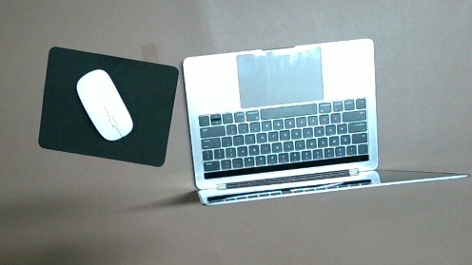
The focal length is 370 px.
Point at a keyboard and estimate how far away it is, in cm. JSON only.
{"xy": [318, 134], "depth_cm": 59.5}
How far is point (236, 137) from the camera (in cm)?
59.4
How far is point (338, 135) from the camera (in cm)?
59.5
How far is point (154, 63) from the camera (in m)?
0.584
